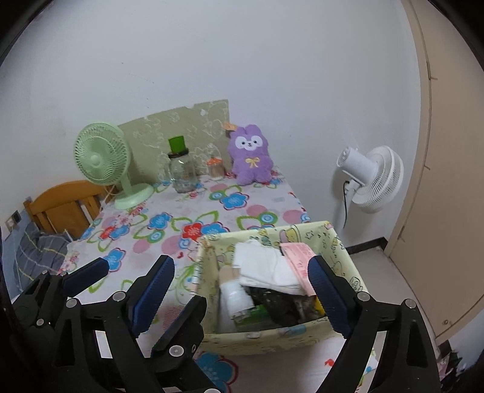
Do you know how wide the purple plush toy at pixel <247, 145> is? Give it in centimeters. 12.2 centimeters
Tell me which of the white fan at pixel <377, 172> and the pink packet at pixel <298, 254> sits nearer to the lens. the pink packet
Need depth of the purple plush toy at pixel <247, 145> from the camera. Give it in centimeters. 59.4 centimeters
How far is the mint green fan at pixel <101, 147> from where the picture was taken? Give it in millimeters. 415 millimeters
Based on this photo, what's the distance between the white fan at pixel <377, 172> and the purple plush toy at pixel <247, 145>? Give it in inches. 19.6 inches
